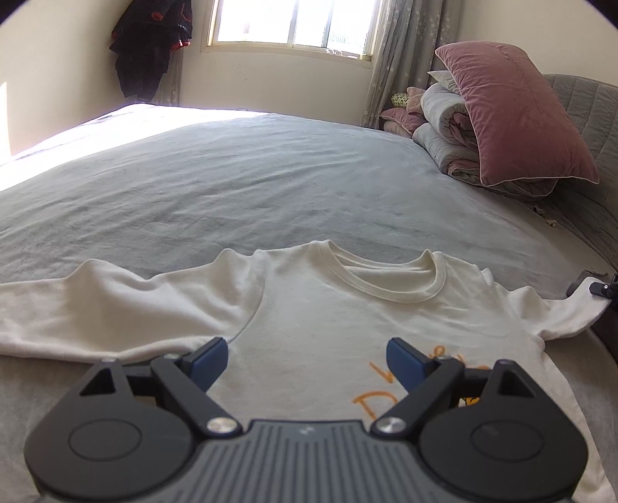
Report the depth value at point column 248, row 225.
approx. 350mm

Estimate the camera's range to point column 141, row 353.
approx. 172mm

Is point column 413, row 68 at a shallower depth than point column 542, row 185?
no

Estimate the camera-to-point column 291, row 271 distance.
approx. 289mm

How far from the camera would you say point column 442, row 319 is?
approx. 264mm

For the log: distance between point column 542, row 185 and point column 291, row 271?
approx. 1013mm

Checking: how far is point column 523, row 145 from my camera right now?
approx. 559mm

